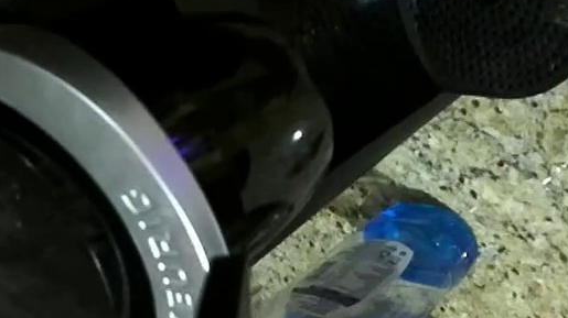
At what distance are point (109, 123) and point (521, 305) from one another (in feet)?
1.341

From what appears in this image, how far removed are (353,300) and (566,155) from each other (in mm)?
158

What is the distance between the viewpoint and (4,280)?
26.3cm

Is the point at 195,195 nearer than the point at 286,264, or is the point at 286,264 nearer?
the point at 195,195

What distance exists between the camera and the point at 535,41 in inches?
16.41

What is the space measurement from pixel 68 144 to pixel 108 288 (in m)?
0.043

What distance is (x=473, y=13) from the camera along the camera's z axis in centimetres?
43.5

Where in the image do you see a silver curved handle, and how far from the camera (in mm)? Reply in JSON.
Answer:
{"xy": [96, 116], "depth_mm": 212}

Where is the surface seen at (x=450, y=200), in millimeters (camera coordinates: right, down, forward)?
(115, 29, 554)

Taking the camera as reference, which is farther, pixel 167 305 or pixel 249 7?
pixel 249 7

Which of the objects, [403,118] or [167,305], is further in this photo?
[403,118]

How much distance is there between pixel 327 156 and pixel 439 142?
0.241 metres

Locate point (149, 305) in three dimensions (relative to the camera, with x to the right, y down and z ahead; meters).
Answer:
(-0.039, 0.042, 0.232)

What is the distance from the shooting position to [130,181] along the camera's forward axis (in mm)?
214

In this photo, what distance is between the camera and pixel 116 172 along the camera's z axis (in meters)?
0.216

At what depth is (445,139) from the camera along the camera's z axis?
535 millimetres

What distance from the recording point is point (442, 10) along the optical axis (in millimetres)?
449

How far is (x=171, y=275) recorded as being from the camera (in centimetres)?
22.2
